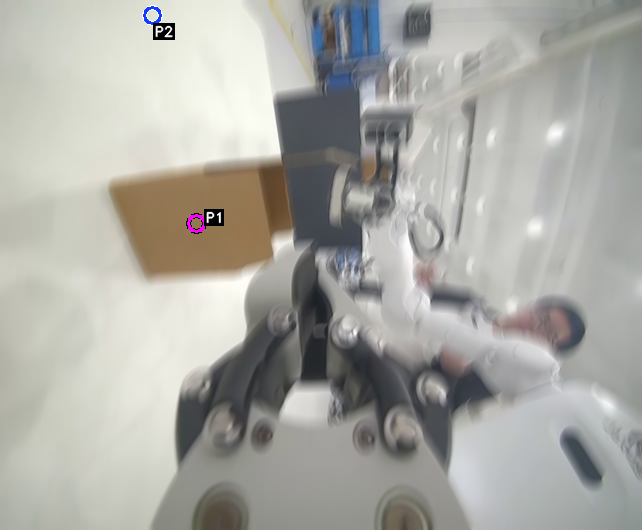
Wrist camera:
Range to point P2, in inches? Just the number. 8.0
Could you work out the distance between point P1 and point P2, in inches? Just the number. 8.6
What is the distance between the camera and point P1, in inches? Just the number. 6.9
